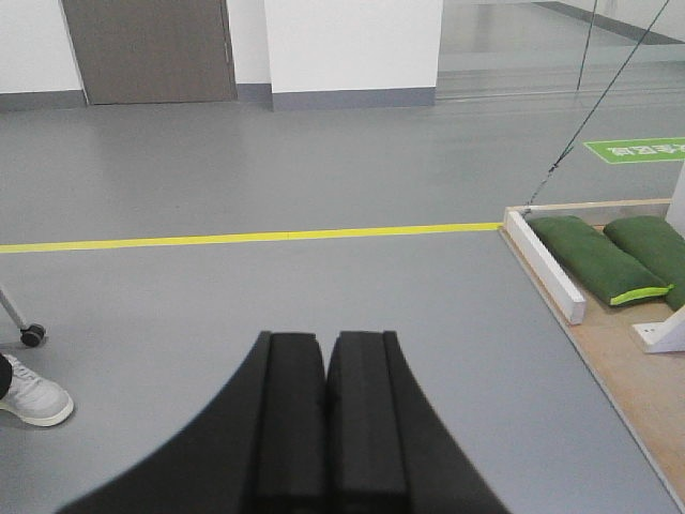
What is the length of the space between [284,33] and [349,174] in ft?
3.453

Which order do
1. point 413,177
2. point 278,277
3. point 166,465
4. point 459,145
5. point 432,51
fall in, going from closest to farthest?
1. point 166,465
2. point 278,277
3. point 413,177
4. point 459,145
5. point 432,51

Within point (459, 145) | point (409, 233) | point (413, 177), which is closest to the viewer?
point (409, 233)

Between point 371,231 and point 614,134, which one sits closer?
point 371,231

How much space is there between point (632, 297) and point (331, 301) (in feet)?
2.696

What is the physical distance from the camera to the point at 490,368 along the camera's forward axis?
4.294ft

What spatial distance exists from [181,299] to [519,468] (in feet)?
3.325

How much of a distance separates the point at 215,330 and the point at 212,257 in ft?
1.244

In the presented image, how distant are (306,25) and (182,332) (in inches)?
78.73

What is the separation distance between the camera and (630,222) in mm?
1711

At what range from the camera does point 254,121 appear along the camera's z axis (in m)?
2.959

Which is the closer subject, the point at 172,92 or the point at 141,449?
the point at 141,449

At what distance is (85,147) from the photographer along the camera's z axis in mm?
2709

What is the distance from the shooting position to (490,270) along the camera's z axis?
1.667 metres

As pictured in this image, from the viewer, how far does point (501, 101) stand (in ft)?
10.116

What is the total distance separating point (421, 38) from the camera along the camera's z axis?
114.98 inches

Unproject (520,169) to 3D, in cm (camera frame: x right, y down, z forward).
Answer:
(82.6, -27.7, 229.1)

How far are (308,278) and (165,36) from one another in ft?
6.982

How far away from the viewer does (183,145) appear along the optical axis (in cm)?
268.8

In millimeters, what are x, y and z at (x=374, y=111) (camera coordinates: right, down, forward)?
(256, -694, 3014)

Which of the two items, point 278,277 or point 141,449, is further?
point 278,277

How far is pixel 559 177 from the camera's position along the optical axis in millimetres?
2243

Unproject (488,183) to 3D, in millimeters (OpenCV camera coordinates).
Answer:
(657, -207, 2187)
